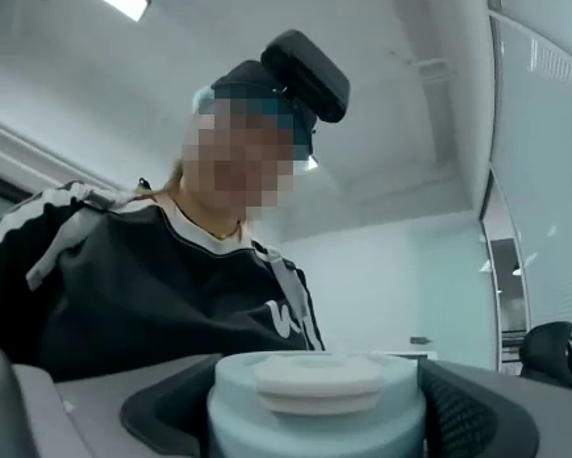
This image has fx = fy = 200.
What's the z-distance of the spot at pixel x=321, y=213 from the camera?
119.2in

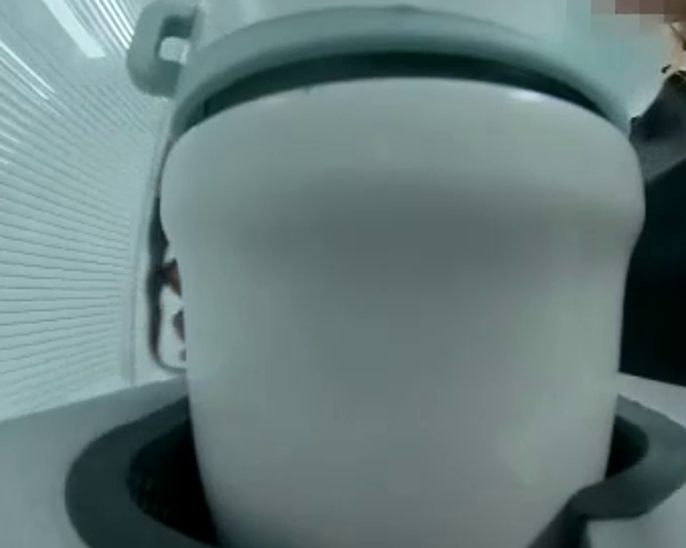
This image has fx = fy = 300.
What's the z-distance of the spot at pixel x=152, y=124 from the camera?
32.0in

